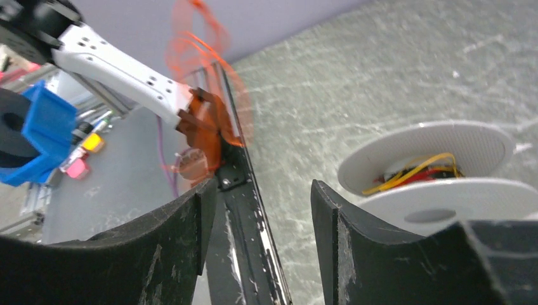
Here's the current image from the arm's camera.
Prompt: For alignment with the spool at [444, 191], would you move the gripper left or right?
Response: right

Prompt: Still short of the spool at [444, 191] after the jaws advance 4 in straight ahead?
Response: Nope

